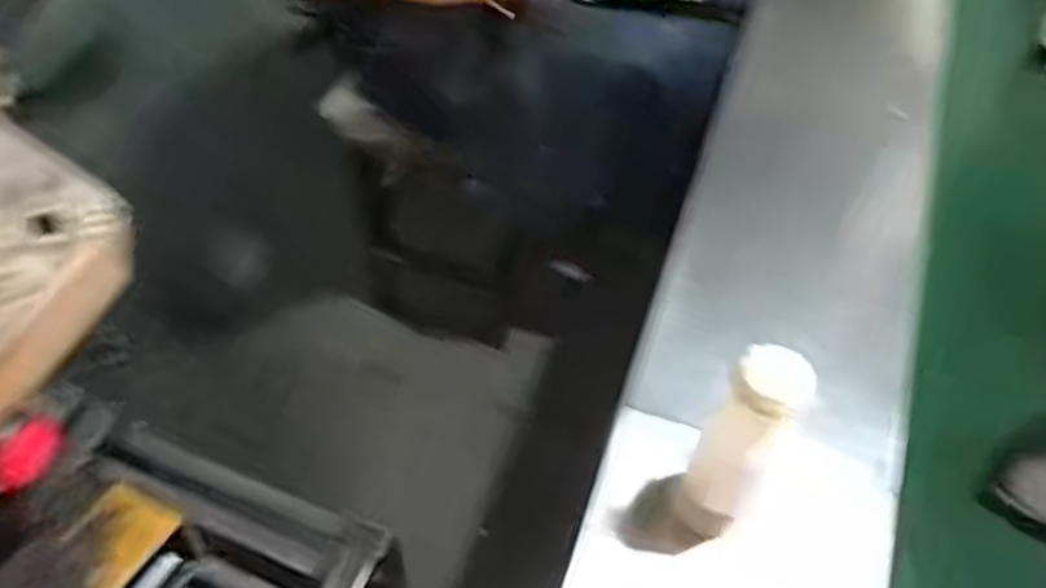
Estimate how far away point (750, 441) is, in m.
0.580
